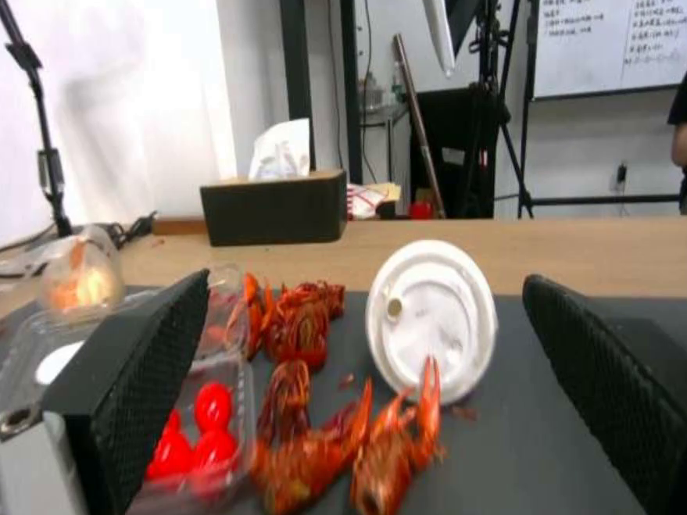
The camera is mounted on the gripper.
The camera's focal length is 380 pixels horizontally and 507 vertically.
What's farther from the viewpoint: the surface at <588, 104> or the blue-white lidded cup at <431, 319>?
=> the surface at <588, 104>
How much distance separates the camera from the surface at <169, 266> (millimetres)?
=> 586 millimeters
Work out whether the surface at <112, 190> or the surface at <327, 385> is the more distant one.
=> the surface at <112, 190>
Find which of the surface at <212, 386> and the surface at <21, 219> lies farther from the camera.
=> the surface at <21, 219>
Depth estimate for the surface at <428, 229>, please. [millimetres]
=> 619 millimeters
need distance the blue-white lidded cup at <431, 319> to the surface at <21, 219>
[millimetres]
=> 1086 millimeters
